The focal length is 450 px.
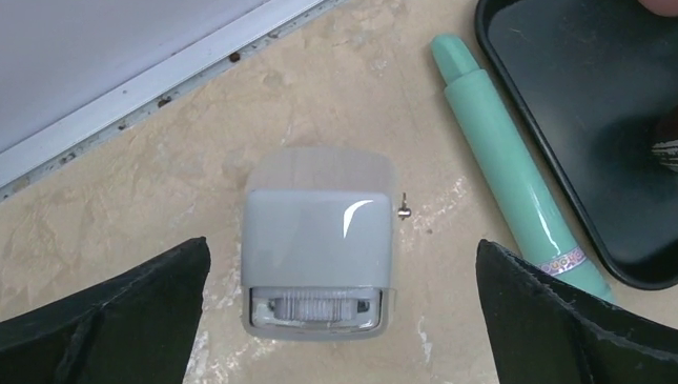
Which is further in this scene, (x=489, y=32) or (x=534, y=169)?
(x=489, y=32)

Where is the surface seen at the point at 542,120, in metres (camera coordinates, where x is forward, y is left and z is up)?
(0.317, -0.148, 0.052)

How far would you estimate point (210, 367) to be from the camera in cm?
30.2

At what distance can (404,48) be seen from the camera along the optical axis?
1.055 feet

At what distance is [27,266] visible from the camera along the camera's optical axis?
0.305 m

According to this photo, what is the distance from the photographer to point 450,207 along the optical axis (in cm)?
31.3

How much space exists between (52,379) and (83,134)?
0.286 metres

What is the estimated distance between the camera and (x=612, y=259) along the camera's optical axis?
289mm

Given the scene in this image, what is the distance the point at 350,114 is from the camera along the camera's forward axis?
317mm

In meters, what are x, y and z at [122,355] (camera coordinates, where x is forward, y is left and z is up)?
(0.098, 0.045, -0.034)

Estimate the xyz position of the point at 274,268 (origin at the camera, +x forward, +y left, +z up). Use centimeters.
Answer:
(11.1, 1.5, -1.9)

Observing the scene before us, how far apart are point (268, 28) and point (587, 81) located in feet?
0.779

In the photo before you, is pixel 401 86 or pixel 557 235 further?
pixel 401 86

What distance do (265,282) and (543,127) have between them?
0.272 metres

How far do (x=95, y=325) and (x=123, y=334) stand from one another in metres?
0.011

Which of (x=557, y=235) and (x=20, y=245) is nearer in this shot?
(x=557, y=235)

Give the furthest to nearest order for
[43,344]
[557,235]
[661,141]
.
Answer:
1. [661,141]
2. [557,235]
3. [43,344]

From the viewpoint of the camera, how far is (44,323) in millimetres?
85

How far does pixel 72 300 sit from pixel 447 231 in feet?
0.823

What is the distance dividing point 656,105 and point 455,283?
0.203 meters

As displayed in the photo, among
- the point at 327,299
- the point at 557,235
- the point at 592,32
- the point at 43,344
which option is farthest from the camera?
the point at 592,32

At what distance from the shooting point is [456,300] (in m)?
0.307

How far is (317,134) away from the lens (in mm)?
315
